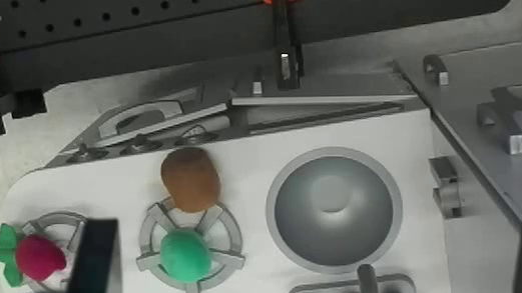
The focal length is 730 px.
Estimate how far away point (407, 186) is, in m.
0.87
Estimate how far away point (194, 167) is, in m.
0.85
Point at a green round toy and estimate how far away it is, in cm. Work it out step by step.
Pixel: (185, 254)
Opposite edges: (186, 230), (186, 282)
Size in the image = 282 − 230 = 52 px
Actual size ≈ 6.1 cm
Depth = focal length × actual size / size in the image = 730 × 6.1 / 52 = 85.6 cm
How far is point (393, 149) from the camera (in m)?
0.86
